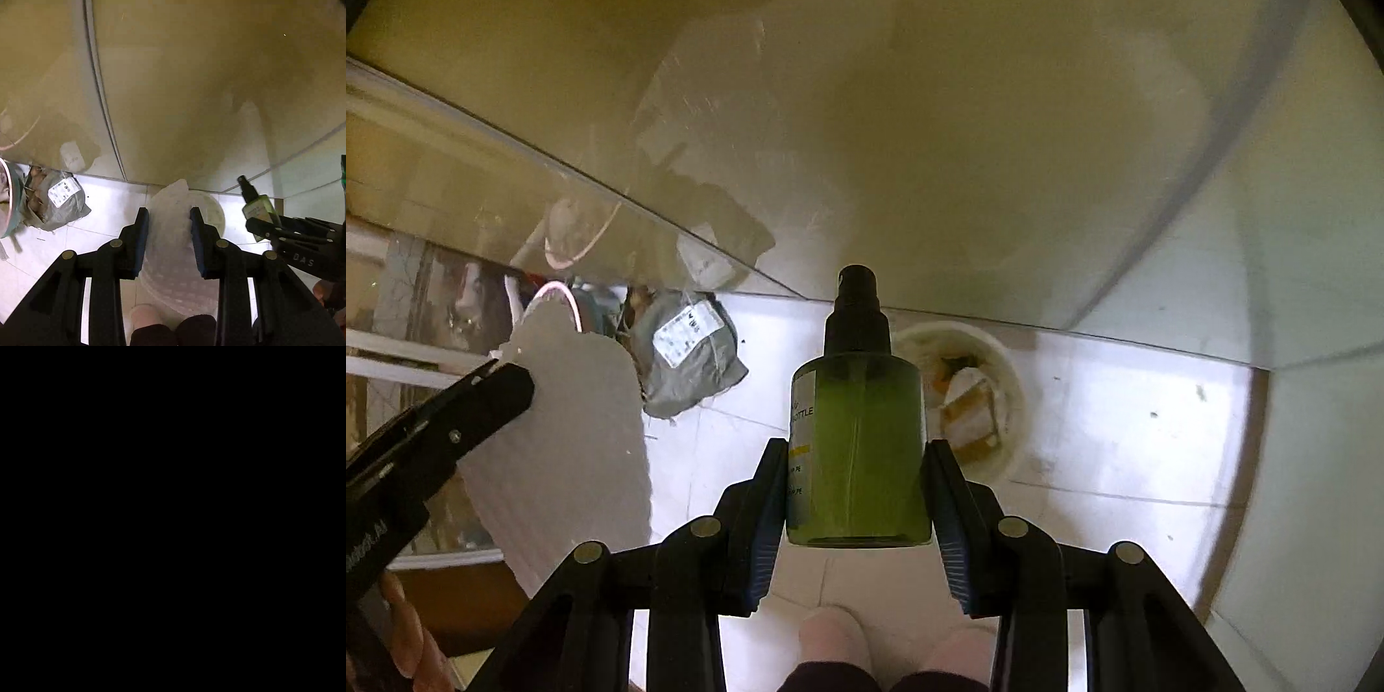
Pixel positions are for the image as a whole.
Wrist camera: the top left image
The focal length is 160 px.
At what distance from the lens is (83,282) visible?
0.189 feet

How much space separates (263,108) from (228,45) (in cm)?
9.6

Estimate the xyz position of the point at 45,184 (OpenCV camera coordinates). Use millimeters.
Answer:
(-445, 41, 445)

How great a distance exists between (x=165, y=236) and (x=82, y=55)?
17.7cm

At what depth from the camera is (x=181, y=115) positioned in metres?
0.204

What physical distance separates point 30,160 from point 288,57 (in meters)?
0.710

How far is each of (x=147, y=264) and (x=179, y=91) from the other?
16.6 centimetres

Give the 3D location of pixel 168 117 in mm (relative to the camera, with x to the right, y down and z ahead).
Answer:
(-6, -73, 211)

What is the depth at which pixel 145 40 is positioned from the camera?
0.336 feet

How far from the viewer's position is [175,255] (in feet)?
0.339

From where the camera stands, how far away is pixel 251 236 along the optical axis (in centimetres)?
61.1

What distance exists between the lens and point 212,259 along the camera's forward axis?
2.77 inches

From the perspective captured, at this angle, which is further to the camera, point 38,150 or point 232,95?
point 38,150

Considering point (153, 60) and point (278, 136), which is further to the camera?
point (278, 136)

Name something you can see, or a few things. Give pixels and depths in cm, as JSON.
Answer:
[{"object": "bottle", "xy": [258, 207], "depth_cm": 17.0}, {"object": "grey parcel bag", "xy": [63, 202], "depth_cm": 46.8}, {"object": "translucent white plastic wrap", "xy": [169, 240], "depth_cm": 10.7}]

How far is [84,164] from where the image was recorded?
43.2 cm

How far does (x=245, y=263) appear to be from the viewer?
60 millimetres

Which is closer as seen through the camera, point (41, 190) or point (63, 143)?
point (63, 143)
